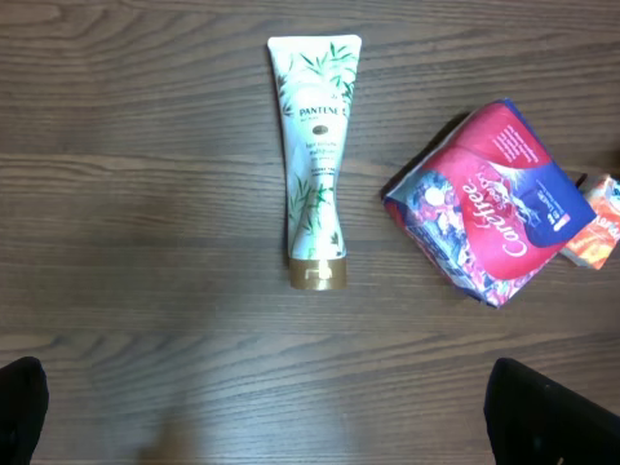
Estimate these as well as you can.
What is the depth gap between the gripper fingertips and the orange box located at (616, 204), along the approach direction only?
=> 27.0 cm along the approach axis.
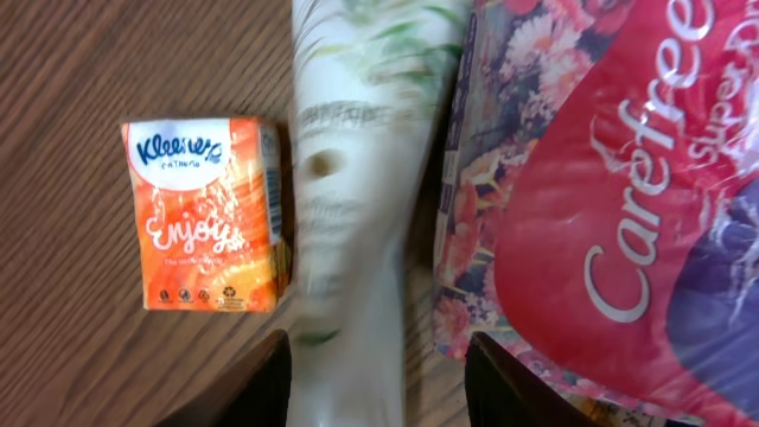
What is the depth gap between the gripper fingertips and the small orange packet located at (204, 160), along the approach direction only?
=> 6.0 cm along the approach axis.
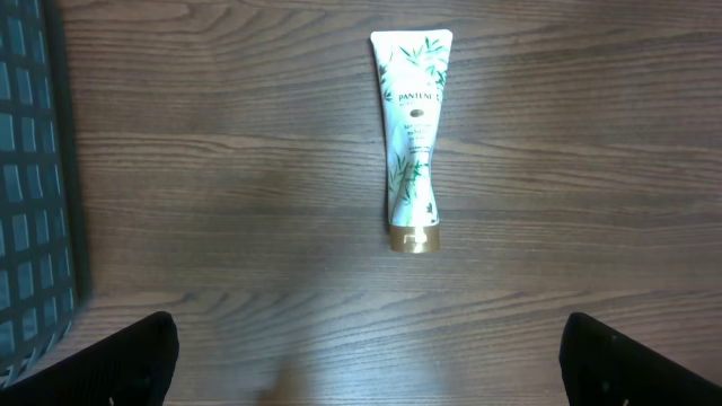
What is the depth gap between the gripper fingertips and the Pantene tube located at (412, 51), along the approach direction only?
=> 30.2 cm along the approach axis.
